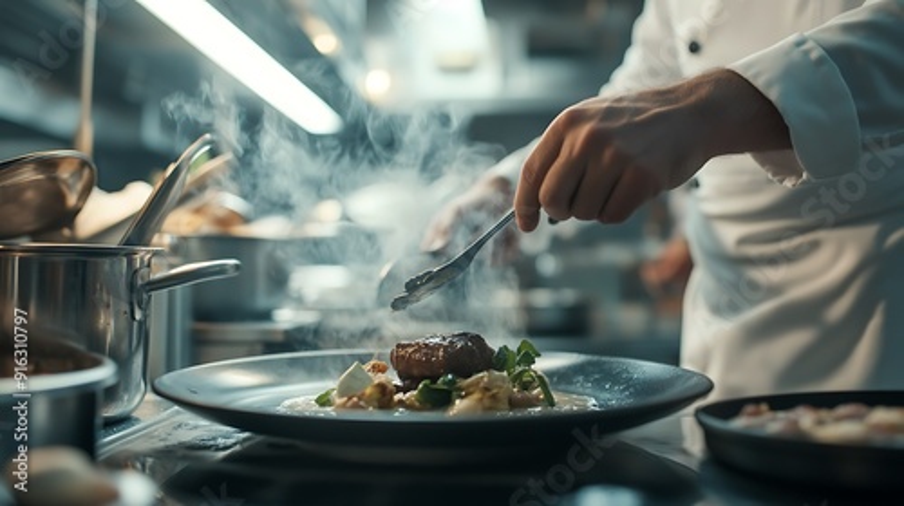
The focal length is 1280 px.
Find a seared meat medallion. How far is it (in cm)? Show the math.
Position in the image: (442, 356)
Edges: (391, 360), (494, 351)
Size in pixels = √((494 − 391)² + (360 − 351)²) = 103 px
Real size ≈ 5.7 cm
Depth = focal length × real size / size in pixels = 1280 × 5.7 / 103 = 70.8 cm
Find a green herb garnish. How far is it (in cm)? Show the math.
Position in the image: (523, 369)
Edges: (501, 346), (554, 405)
Size in pixels = √((554 − 501)² + (405 − 346)²) = 79 px
Real size ≈ 4.3 cm
Depth = focal length × real size / size in pixels = 1280 × 4.3 / 79 = 69.7 cm
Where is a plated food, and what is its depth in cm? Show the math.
Position in the image: (443, 380)
Edges: (281, 405), (588, 398)
Size in pixels = √((588 − 281)² + (405 − 398)²) = 307 px
Real size ≈ 16.2 cm
Depth = focal length × real size / size in pixels = 1280 × 16.2 / 307 = 67.5 cm
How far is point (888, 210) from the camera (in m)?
0.822
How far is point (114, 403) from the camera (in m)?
0.612
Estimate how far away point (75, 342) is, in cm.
58.3
